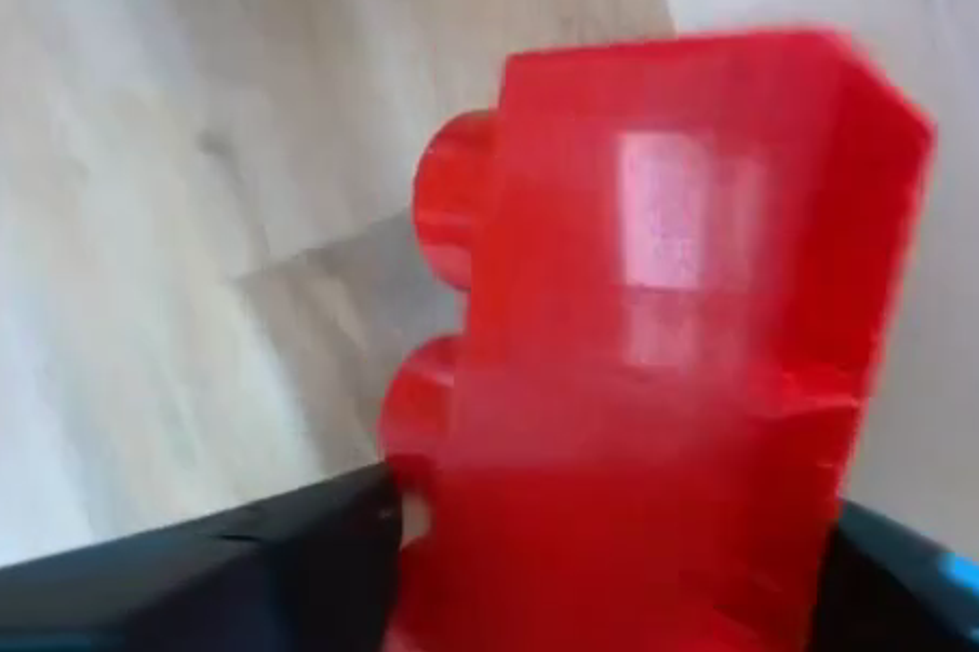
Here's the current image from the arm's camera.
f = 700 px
Input: How far should the fingers shift up or down, in the wrist frame, to be in line with the red two-stud block located at (x=666, y=210)? Report lengths in centimetres. Tell me briefly.
Output: 4.7 centimetres up.
Input: how far left-right is the red two-stud block located at (x=666, y=210) relative to the hand
Report lengths in centimetres. Tell me briefly.
Output: Roughly 0.6 centimetres to the right.
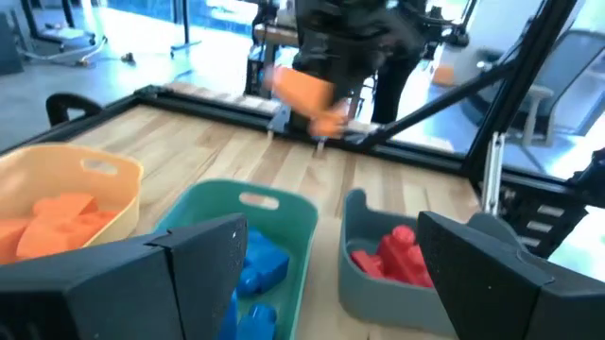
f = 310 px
Input: How far should the fingers shift up or down, in the wrist frame, to be in line with the orange block located at (x=13, y=226)? Report lengths in centimetres. Tell me briefly.
Output: 10.2 centimetres down.
Input: how far left-right is the green tray located at (x=209, y=201) relative to the hand
Report lengths in centimetres. Tell me briefly.
Output: Roughly 12.3 centimetres to the left.
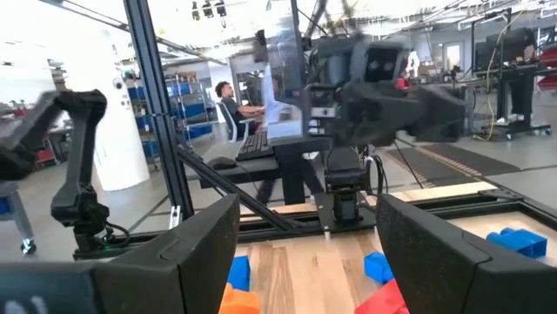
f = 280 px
Input: How far should the fingers shift up or down, in the wrist frame, to be in line with the orange block located at (x=240, y=301)? Report lengths in centimetres. Tell me briefly.
Output: 28.3 centimetres down.
Input: how far left-right is the blue brick located at (x=238, y=275) relative to the hand
Report lengths in centimetres. Tell me briefly.
Output: Roughly 8.6 centimetres to the left.
